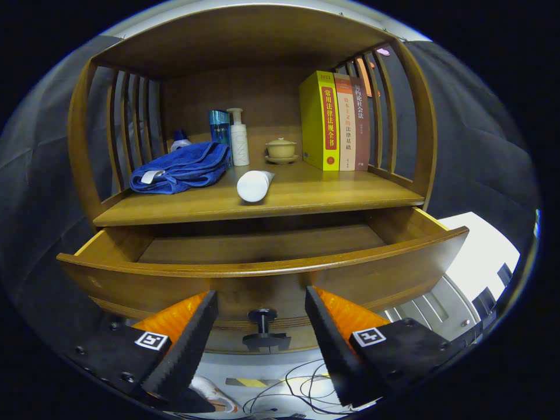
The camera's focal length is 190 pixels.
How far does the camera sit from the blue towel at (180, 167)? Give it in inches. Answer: It's roughly 11.4 inches from the lens.
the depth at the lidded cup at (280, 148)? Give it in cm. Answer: It's about 44.6 centimetres away.
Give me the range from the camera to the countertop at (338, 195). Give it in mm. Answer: The countertop at (338, 195) sits about 257 millimetres away.
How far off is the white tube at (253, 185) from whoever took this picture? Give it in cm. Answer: I'd say 22.2 centimetres.
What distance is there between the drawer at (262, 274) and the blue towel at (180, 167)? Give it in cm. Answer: Looks like 26.3 centimetres.
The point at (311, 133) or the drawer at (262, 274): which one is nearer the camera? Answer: It's the drawer at (262, 274).
